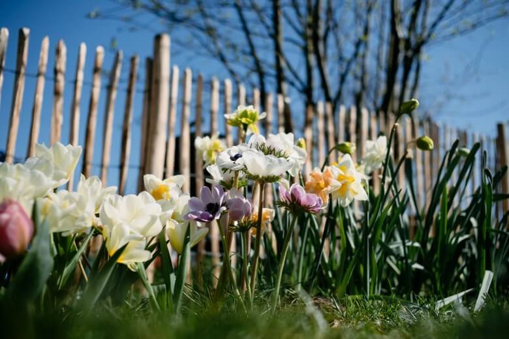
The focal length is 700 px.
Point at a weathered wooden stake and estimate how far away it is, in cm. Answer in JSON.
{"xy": [127, 124], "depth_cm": 274.0}
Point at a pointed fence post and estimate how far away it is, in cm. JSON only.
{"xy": [76, 102], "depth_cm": 262.3}
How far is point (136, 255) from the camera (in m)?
1.166
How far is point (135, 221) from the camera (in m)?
1.189
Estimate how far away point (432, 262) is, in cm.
184.7
